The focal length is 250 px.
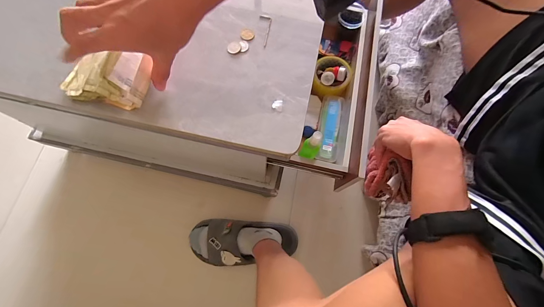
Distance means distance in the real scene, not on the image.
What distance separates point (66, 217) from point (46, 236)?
0.093 metres

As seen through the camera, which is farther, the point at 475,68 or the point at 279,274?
the point at 475,68

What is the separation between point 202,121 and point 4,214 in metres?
1.158

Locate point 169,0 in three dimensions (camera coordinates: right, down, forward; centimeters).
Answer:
(-9.5, -14.2, 23.3)

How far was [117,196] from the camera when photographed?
3.919 ft

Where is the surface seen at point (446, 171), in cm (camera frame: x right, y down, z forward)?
(18.9, 2.0, 27.2)

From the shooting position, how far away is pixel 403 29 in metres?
0.788

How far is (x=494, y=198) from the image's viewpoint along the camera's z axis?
1.204 ft

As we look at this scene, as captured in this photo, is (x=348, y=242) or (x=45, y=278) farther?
(x=45, y=278)

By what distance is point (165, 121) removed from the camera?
0.320m

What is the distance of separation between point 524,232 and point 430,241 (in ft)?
0.607

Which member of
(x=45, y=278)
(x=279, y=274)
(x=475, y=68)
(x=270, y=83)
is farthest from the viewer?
(x=45, y=278)

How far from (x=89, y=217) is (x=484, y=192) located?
138.0cm

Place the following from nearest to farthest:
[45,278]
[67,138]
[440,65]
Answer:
[440,65], [67,138], [45,278]

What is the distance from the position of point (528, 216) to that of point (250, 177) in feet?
1.679

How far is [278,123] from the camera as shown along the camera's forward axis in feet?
1.059

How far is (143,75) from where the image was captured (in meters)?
0.299

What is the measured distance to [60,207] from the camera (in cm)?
108.0

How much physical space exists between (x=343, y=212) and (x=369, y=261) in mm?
146

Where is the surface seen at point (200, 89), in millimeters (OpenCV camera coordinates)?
(-97, -87, 338)

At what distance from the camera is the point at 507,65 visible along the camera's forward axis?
430 millimetres

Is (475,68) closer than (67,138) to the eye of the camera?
Yes

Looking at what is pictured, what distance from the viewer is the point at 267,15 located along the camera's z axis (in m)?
0.379
